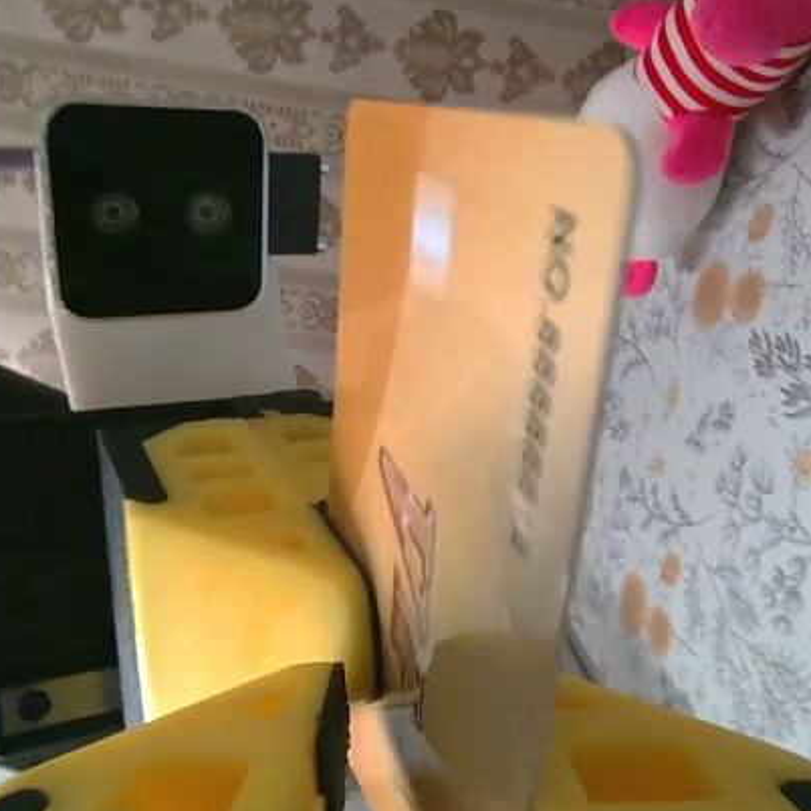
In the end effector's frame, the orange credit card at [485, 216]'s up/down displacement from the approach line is 59 mm up.
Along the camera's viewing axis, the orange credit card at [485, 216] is 61 mm out.
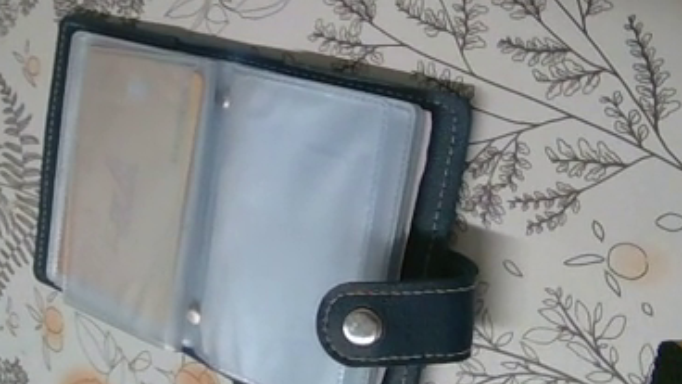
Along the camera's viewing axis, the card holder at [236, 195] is 221 mm out.
